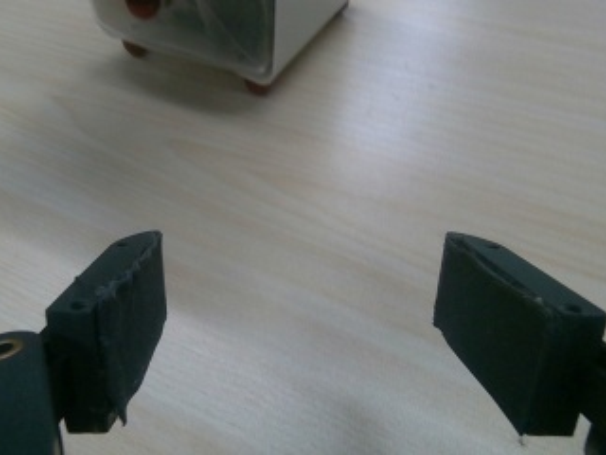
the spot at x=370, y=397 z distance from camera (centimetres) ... 14.2
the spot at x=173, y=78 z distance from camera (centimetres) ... 24.8
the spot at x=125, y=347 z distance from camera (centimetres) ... 7.2
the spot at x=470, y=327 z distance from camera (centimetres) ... 8.8
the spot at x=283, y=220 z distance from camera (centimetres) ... 18.6
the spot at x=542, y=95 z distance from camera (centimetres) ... 26.3
